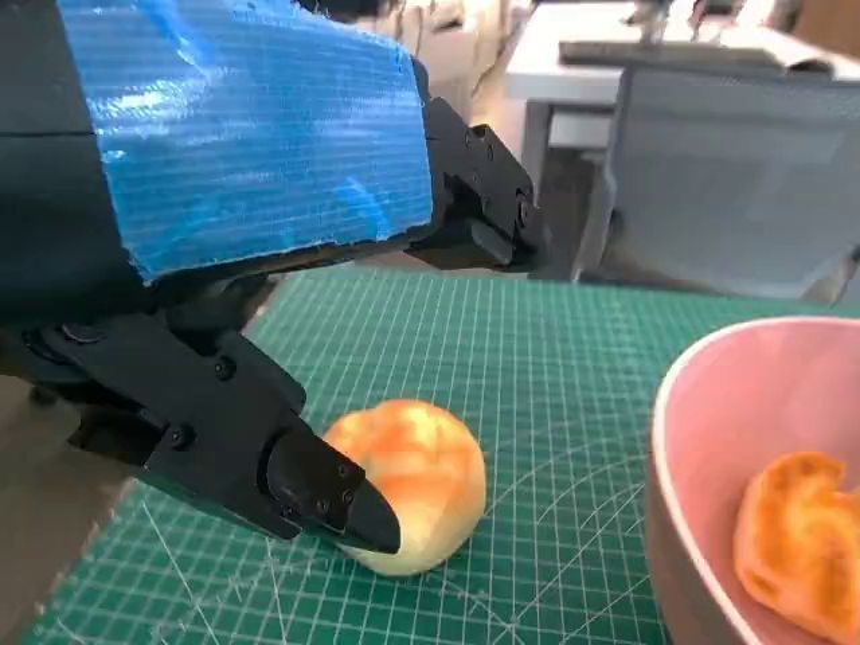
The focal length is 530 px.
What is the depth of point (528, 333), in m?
0.37
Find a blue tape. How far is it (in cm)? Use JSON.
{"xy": [258, 124], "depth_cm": 6.2}
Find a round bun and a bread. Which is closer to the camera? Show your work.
Round bun: pixel (417, 450), depth ≈ 21.7 cm
Bread: pixel (798, 524), depth ≈ 18.7 cm
Depths: 18.7 < 21.7
Closer to the camera: bread
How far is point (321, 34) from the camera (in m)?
0.07
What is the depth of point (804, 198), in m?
0.84
